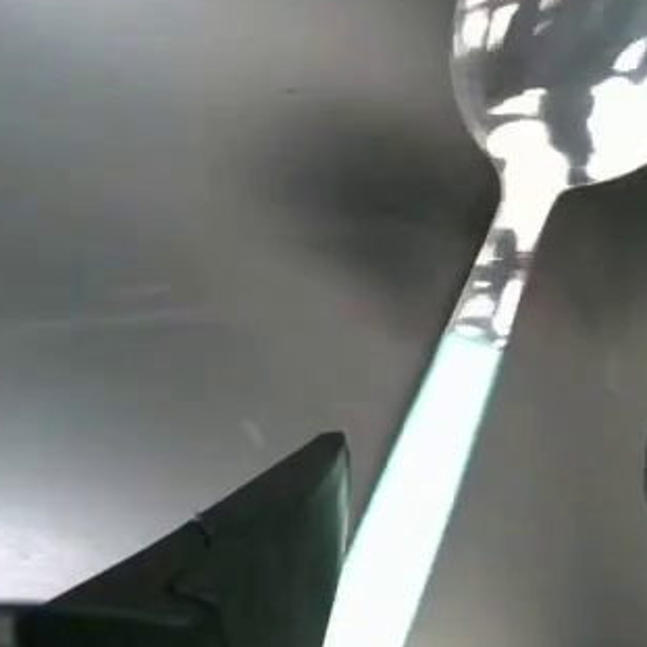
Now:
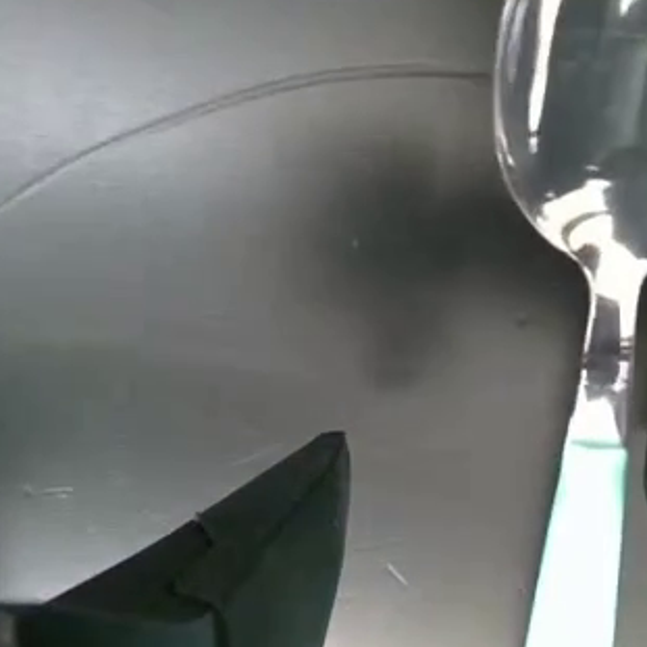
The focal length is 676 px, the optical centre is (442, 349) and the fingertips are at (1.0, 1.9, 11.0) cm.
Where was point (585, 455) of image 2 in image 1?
[461, 349]
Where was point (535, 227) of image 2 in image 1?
[469, 130]
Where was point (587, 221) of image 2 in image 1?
[516, 123]
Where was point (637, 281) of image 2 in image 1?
[551, 198]
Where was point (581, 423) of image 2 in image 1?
[465, 318]
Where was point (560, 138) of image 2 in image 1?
[513, 53]
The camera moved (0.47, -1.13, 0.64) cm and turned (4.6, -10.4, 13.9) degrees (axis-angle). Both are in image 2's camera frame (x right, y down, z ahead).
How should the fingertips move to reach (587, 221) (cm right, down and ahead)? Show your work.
Same point in image 1: (516, 123)
Lens distortion: small
With the camera's turn undone = (516, 123) rotated by (-4.6, 10.4, -13.9) degrees = (588, 150)
Shift in y = 150 - 221 = -71 px
Pixels from centre = 150 - 349 = -199 px
Depth = (focal length × move down - pixels from centre × move ahead) / shift = (676 × (-1.13) - (-199) × 0.64) / (-71) = (-763.88 - (-127.36)) / (-71) = -636.52 / (-71) = 9.0 cm
Right of the camera = (x - centre x) × depth / focal length = (587 - 442) × 9.0 / 676 = 1.9 cm
Down from the camera = (y - centre y) × depth / focal length = (221 - 349) × 9.0 / 676 = -1.7 cm
Offset = (right, down, depth) - fingertips = (1.9, -1.7, 9.0) - (1.0, 1.9, 11.0) = (0.9, -3.6, -2.0) cm
Is that point where the fingertips would close? no
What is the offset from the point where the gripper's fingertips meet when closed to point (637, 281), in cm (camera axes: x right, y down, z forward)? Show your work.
Same point in image 1: (551, 198)
Lens distortion: small
With the camera's turn undone = (551, 198) rotated by (-4.6, 10.4, -13.9) degrees = (643, 211)
Shift in y = 211 - 281 = -70 px
Pixels from centre = 211 - 349 = -138 px
Depth = (focal length × move down - pixels from centre × move ahead) / shift = (676 × (-1.13) - (-138) × 0.64) / (-70) = (-763.88 - (-88.32)) / (-70) = -675.56 / (-70) = 9.7 cm
Right of the camera = (x - centre x) × depth / focal length = (637 - 442) × 9.7 / 676 = 2.8 cm
Down from the camera = (y - centre y) × depth / focal length = (281 - 349) × 9.7 / 676 = -1.0 cm
Offset = (right, down, depth) - fingertips = (2.8, -1.0, 9.7) - (1.0, 1.9, 11.0) = (1.8, -2.9, -1.3) cm
Is that point where the fingertips would close? no
